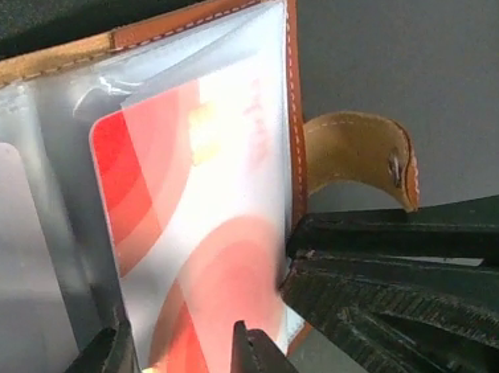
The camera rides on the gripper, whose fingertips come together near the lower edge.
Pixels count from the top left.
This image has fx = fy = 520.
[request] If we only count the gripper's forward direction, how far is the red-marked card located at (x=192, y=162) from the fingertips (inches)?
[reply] The approach depth from the fingertips to the red-marked card located at (x=192, y=162) is about 0.8 in.
